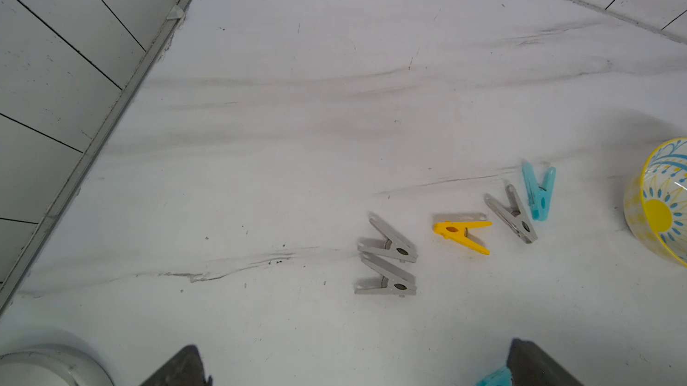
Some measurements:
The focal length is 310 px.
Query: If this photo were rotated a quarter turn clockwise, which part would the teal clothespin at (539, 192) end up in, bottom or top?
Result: Bottom.
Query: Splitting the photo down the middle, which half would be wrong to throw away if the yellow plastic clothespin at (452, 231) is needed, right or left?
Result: Right.
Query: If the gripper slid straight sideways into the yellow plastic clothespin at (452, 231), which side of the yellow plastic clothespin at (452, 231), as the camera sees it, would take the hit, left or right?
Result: Left.
